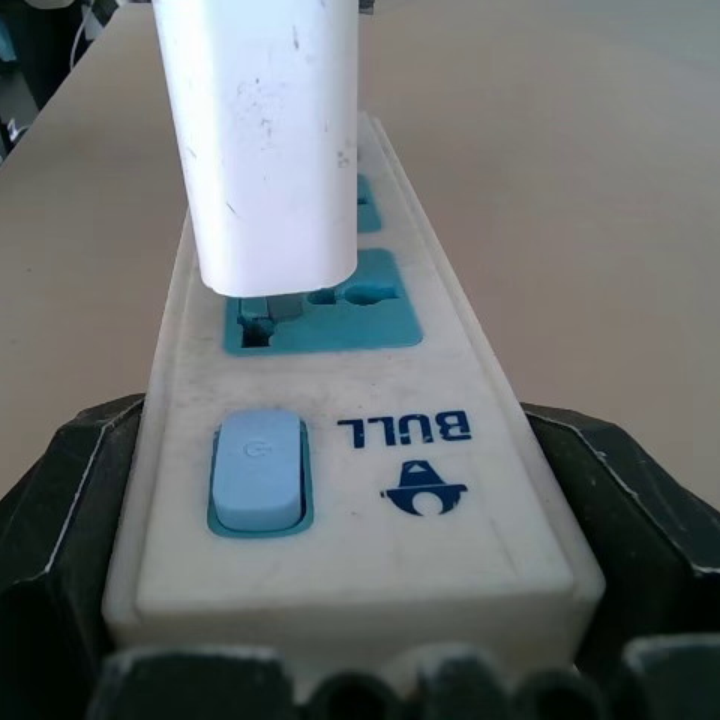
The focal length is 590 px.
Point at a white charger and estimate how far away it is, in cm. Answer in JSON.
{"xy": [263, 143], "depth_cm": 7.2}
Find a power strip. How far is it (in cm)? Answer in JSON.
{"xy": [345, 450], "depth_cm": 7.9}
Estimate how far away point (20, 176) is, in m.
0.253
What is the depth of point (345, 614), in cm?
6.4
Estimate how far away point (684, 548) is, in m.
0.058
